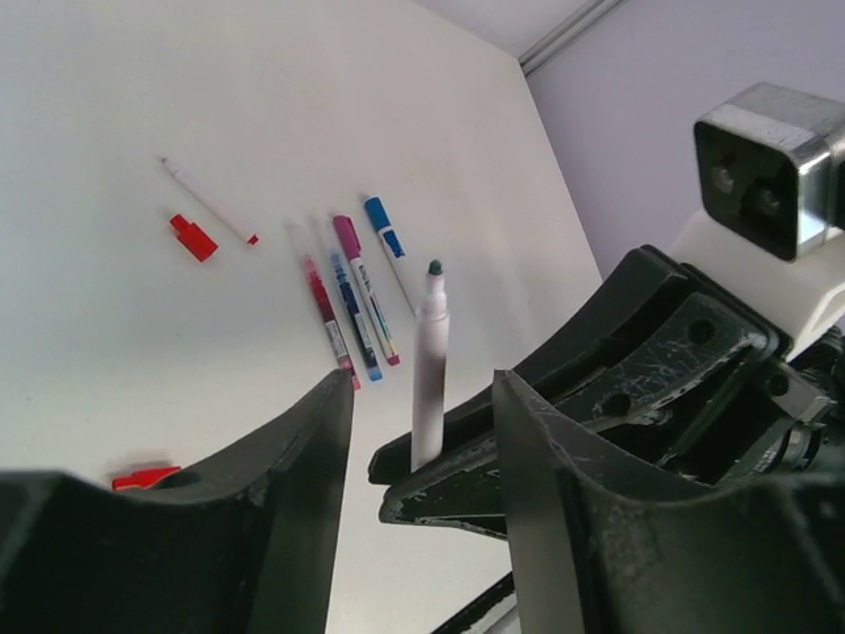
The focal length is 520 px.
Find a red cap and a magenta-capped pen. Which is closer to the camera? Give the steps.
Red cap: pixel (192, 237), depth ≈ 35.1 cm
Magenta-capped pen: pixel (345, 227), depth ≈ 45.5 cm
Depths: 35.1 < 45.5
Answer: red cap
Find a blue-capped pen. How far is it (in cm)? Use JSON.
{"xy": [409, 283], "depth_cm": 49.3}
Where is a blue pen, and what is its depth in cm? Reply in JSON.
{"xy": [345, 287], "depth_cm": 43.4}
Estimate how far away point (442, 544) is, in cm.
42.5
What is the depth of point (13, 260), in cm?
28.1
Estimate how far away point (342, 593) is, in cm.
35.0
